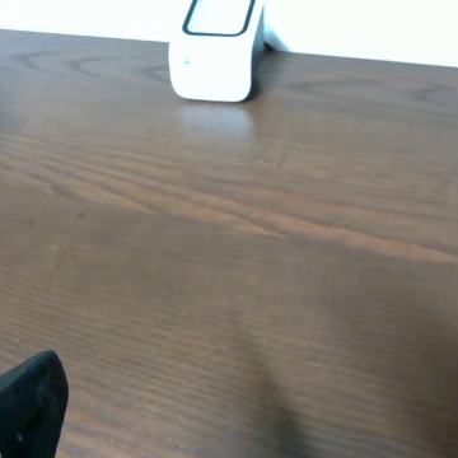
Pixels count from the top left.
Which way is the white barcode scanner, left or right of the gripper jaws?
a. right b. left
=> b
How far past the fingertips, in the pointing direction, is the white barcode scanner?
a. 17.5 cm b. 37.8 cm
=> b
How big a vertical shift, in the gripper frame, aims the gripper at the white barcode scanner?
a. up: 6.6 cm b. down: 6.6 cm
=> a
